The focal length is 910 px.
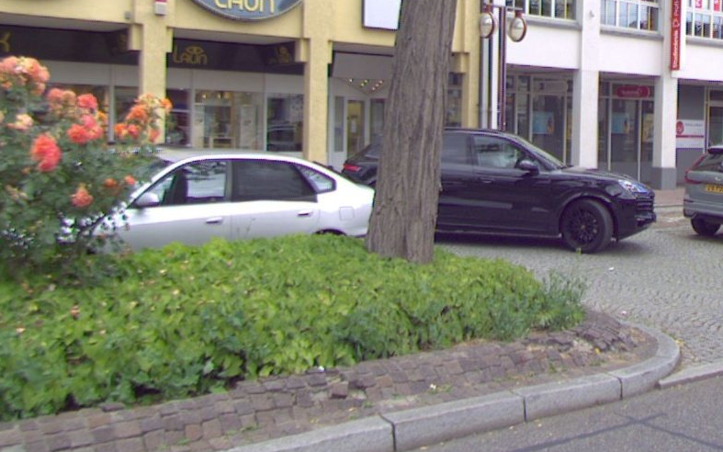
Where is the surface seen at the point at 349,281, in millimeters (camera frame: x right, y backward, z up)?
(-54, -6052, -338)

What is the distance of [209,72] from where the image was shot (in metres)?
20.5

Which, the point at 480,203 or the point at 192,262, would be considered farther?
the point at 480,203

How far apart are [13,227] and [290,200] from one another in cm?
468

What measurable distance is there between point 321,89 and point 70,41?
4.81 metres

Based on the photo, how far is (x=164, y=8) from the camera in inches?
681

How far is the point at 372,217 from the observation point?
730 centimetres

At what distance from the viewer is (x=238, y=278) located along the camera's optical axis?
5.94 metres

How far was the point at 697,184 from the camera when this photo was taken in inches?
579

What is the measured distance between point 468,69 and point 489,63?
1.91 ft

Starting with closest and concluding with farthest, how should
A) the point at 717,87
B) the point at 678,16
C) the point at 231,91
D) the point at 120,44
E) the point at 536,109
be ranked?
the point at 120,44 < the point at 231,91 < the point at 678,16 < the point at 536,109 < the point at 717,87

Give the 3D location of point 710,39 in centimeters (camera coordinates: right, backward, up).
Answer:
(998, -2471, 512)

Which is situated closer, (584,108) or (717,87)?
(584,108)

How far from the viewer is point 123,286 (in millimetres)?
5507

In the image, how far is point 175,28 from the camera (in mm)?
18400

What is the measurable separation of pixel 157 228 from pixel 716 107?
1011 inches

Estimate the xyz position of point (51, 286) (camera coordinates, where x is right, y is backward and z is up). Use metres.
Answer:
(-1.69, -5.64, -0.31)

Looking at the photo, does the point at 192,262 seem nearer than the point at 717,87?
Yes

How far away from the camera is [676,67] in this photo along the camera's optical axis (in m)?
24.1

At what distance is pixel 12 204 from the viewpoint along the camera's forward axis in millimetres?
5896

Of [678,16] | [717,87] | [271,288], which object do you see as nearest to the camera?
[271,288]

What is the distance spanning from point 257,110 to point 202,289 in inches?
639

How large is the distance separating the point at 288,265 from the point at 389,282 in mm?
650
